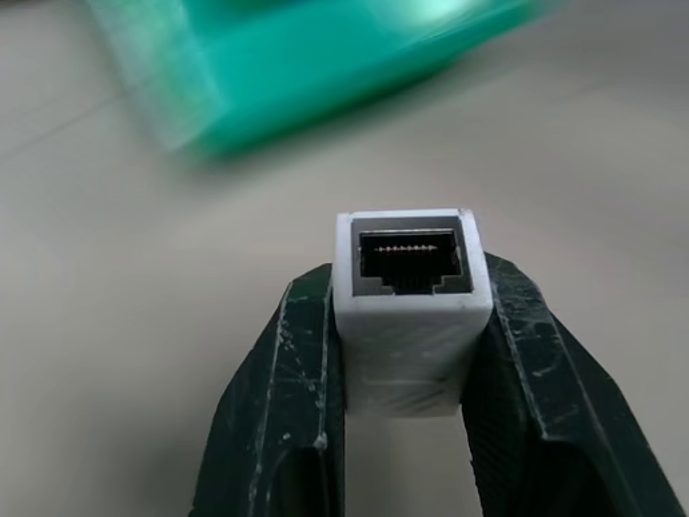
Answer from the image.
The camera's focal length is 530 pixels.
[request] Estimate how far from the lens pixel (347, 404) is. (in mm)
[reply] 83 millimeters.
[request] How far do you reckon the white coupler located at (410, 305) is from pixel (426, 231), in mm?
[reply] 13 millimeters.
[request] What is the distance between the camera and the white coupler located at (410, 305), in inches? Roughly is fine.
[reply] 3 inches.
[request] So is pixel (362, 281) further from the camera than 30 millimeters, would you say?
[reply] Yes.
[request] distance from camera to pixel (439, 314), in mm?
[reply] 70 millimeters.
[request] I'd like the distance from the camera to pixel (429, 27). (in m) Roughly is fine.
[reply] 0.17 meters.
